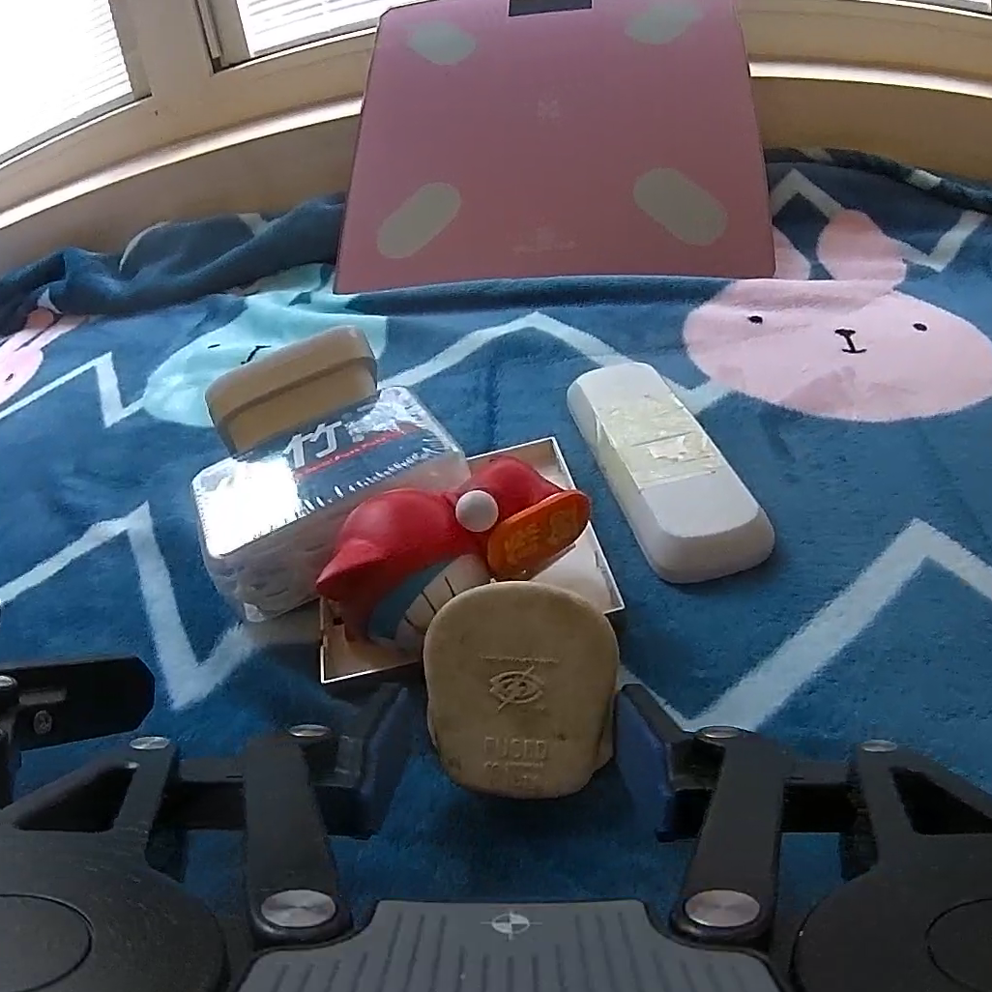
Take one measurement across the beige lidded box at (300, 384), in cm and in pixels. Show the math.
Actual size ≈ 6.2 cm
Edges: (211, 421), (374, 355)
Size in pixels = √((374 − 211)² + (421 − 355)²) = 176 px
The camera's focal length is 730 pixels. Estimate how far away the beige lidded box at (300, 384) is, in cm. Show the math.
Distance = focal length × actual size / size in pixels = 730 × 6.2 / 176 = 25.7 cm
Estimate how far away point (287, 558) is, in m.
0.20
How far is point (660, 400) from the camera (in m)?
0.26
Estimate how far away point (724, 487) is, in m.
0.22
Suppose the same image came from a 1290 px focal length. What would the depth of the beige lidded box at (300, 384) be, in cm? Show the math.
Distance = focal length × actual size / size in pixels = 1290 × 6.2 / 176 = 45.4 cm
